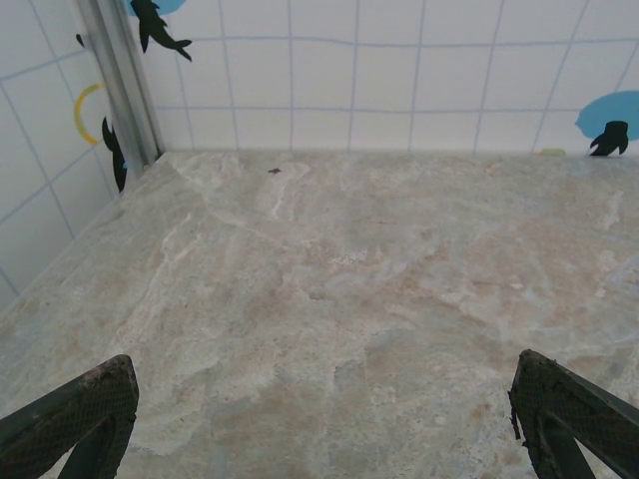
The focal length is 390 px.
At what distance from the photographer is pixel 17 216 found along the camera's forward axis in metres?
0.342

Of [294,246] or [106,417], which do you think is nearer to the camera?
[106,417]

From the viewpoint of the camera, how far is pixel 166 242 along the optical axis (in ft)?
1.085

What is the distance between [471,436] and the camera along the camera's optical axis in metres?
0.193

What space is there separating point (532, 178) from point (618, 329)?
19.7 centimetres

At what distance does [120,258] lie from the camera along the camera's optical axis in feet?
1.036

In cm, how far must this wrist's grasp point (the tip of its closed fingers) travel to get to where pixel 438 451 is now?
12.9

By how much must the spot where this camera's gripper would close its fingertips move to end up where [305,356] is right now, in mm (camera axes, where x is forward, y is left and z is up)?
(140, 9, -37)

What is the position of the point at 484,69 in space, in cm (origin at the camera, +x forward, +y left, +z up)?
(42.8, -18.4, 19.0)

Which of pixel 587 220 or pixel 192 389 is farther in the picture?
pixel 587 220

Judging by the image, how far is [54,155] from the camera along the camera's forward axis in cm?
38.0

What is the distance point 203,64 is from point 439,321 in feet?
1.287

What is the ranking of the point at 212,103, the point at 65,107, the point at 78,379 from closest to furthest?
the point at 78,379 < the point at 65,107 < the point at 212,103

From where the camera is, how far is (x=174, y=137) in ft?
1.687

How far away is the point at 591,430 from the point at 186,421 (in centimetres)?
19.2

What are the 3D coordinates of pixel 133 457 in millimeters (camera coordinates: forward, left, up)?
(192, 92, -107)

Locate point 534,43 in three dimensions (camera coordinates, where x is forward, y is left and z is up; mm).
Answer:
(408, -228, 209)

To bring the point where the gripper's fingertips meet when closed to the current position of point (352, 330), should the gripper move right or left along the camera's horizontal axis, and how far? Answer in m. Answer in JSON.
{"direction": "right", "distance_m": 0.021}

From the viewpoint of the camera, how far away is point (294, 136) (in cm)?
49.8

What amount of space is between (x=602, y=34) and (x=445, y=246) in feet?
0.983

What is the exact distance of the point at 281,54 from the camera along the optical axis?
440 mm

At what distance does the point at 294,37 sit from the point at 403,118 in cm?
15.6

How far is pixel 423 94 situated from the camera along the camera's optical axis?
1.478ft

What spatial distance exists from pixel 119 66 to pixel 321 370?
1.355ft

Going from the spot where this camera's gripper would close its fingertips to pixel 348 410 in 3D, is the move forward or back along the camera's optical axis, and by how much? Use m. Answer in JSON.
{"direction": "forward", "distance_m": 0.112}

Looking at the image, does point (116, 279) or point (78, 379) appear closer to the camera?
point (78, 379)

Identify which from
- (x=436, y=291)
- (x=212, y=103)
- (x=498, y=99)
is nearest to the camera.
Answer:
(x=436, y=291)
